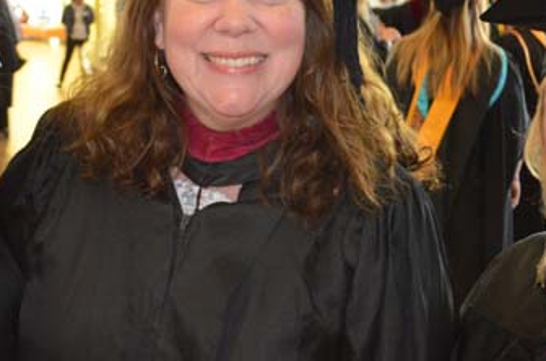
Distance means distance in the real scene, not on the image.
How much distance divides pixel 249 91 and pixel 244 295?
1.26ft

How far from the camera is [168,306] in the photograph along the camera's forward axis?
5.97 ft

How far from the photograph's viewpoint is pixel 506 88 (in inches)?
187

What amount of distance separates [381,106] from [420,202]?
0.83 ft

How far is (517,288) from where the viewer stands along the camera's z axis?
6.28 ft

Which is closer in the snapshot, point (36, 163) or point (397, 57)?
point (36, 163)

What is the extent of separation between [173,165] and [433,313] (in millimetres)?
588

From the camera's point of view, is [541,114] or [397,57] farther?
[397,57]

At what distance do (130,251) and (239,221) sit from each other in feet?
0.72

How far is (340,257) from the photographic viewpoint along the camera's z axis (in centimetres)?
185

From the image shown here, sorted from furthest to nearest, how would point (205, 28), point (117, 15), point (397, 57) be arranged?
1. point (397, 57)
2. point (117, 15)
3. point (205, 28)

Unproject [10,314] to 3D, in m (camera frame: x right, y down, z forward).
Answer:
(-0.52, 0.27, 1.92)

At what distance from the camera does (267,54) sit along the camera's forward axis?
1832 millimetres

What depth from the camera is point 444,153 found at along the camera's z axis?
477cm

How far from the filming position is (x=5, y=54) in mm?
8743

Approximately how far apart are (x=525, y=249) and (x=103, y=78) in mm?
972

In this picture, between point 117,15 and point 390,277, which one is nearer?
point 390,277

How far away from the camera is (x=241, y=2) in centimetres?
181

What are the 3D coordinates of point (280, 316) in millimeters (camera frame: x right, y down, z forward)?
(13, 250, 1810)

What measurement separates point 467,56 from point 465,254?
3.20ft

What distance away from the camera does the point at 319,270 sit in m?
1.84

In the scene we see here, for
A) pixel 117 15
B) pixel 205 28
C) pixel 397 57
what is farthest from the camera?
pixel 397 57

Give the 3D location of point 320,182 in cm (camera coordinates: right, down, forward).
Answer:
(9, 0, 187)
